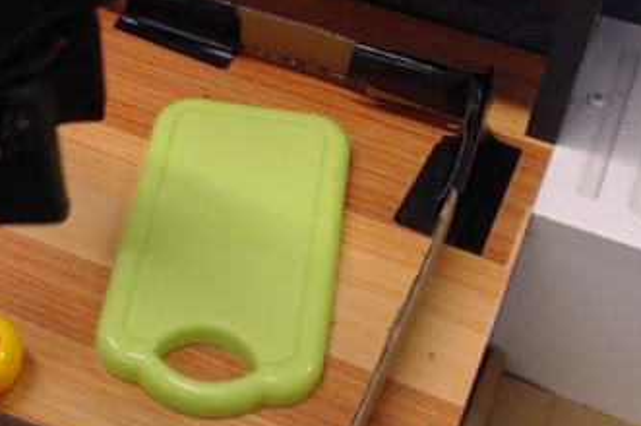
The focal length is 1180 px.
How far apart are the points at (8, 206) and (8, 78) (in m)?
0.045
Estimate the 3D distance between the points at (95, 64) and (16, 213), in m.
0.064
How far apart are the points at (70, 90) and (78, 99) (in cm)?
0.4
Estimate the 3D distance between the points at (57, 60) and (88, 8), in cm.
2.1
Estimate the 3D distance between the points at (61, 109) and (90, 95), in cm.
1.2
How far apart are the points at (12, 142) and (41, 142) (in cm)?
0.8
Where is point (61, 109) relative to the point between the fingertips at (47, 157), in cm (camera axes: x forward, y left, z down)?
2.2, -0.2, -1.5
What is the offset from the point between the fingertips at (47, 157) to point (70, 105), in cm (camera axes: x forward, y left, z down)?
2.1, -0.6, -1.6
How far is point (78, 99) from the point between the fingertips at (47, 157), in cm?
2.8
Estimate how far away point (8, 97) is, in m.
0.308
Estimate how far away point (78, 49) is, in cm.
37.7
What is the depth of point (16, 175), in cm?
33.4
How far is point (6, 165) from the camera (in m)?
0.332
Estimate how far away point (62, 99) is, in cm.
38.8
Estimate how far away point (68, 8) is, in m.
0.316
